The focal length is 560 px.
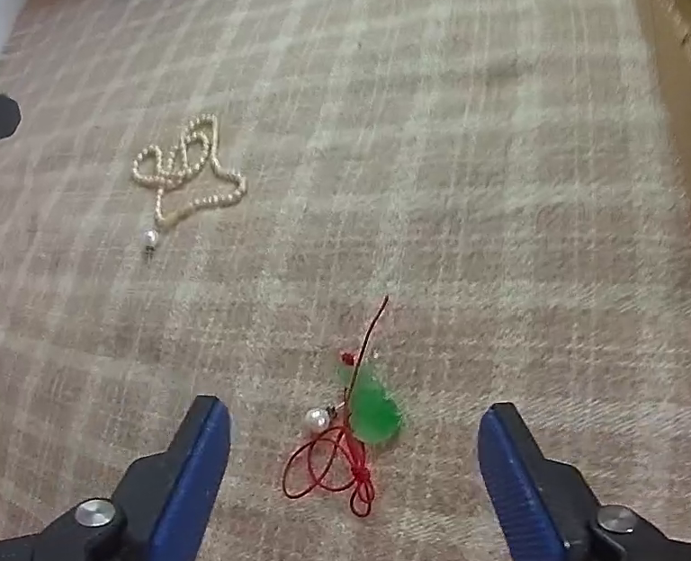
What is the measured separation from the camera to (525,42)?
0.753 feet

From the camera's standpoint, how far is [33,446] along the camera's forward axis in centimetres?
23.8

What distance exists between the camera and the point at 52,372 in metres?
0.253

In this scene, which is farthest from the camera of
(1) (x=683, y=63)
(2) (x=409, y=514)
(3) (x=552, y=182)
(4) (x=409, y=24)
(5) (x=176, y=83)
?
(5) (x=176, y=83)

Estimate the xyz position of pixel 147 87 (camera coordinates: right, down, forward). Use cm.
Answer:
(-13.2, -12.8, 33.7)

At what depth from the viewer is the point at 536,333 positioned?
17.2 cm

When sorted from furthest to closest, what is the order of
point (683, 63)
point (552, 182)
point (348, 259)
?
point (348, 259)
point (552, 182)
point (683, 63)

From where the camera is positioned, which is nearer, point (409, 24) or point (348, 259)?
point (348, 259)

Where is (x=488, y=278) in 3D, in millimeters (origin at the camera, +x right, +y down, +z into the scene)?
(49, -1, 188)

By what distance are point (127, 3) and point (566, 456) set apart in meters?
0.493

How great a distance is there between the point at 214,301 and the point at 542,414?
0.458 feet

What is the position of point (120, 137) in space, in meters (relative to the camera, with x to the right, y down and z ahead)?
(-0.143, -0.090, 0.322)

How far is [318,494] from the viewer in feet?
0.579

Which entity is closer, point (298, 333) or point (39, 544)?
point (39, 544)

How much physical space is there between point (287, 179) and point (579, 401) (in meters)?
0.156

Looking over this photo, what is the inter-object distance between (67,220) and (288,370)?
7.58 inches

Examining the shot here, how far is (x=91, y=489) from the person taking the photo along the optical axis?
0.702 ft

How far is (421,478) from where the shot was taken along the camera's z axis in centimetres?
16.6

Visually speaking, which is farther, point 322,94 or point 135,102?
point 135,102

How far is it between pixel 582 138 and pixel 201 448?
0.177 metres

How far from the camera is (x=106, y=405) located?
0.230m

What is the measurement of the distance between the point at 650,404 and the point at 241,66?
274 millimetres

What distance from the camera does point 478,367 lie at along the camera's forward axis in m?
0.176
